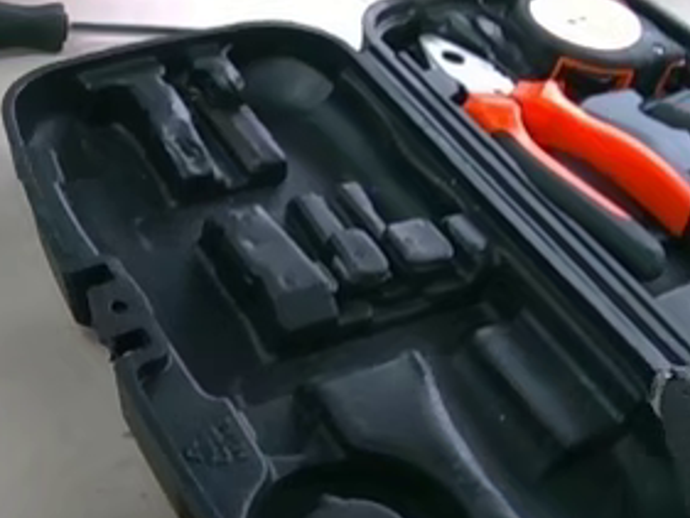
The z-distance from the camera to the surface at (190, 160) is 32.5 cm.
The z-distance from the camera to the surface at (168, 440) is 24.0 cm.
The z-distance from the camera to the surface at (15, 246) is 31.0 cm.
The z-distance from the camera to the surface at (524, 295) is 30.6 cm.
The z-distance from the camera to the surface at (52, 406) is 27.0 cm.
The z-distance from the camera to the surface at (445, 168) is 33.2 cm.
